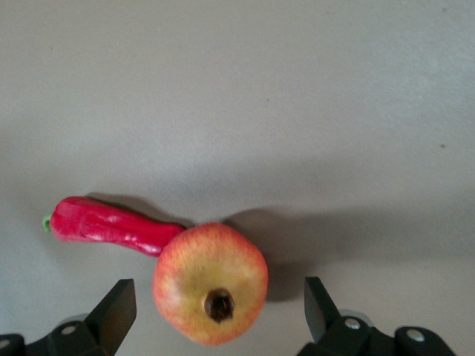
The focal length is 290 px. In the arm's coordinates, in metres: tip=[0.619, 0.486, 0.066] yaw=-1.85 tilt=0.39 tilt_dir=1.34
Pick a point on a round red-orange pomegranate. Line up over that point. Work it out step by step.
Round red-orange pomegranate: pixel (211, 283)
Where the gripper would land: (220, 283)
Error right in the picture ~ -0.004 m
Error up in the picture ~ 0.000 m
Picture right, in the arm's axes = (cos(yaw), sin(yaw)) = (cos(-1.85), sin(-1.85)) = (-0.276, -0.961)
Picture up, in the arm's axes = (-sin(yaw), cos(yaw)) = (0.961, -0.276)
Move = error right * picture right + error up * picture up = -0.004 * (-0.276, -0.961) + 0.000 * (0.961, -0.276) = (0.001, 0.004) m
Goal = tip + move = (0.619, 0.486) + (0.001, 0.004) = (0.620, 0.490) m
Length of the move = sqrt(0.001**2 + 0.004**2) = 0.004 m
Lined up already (within 0.02 m)? 0.004 < 0.02, so yes
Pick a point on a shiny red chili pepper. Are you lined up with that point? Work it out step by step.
Shiny red chili pepper: pixel (112, 223)
Where the gripper would land: (220, 283)
Error right in the picture ~ -0.108 m
Error up in the picture ~ 0.017 m
Picture right, in the arm's axes = (cos(yaw), sin(yaw)) = (cos(-1.85), sin(-1.85)) = (-0.276, -0.961)
Picture up, in the arm's axes = (-sin(yaw), cos(yaw)) = (0.961, -0.276)
Move = error right * picture right + error up * picture up = -0.108 * (-0.276, -0.961) + 0.017 * (0.961, -0.276) = (0.046, 0.099) m
Goal = tip + move = (0.619, 0.486) + (0.046, 0.099) = (0.665, 0.585) m
Length of the move = sqrt(0.046**2 + 0.099**2) = 0.109 m
Lined up (within 0.02 m)? 0.109 >= 0.02, so no
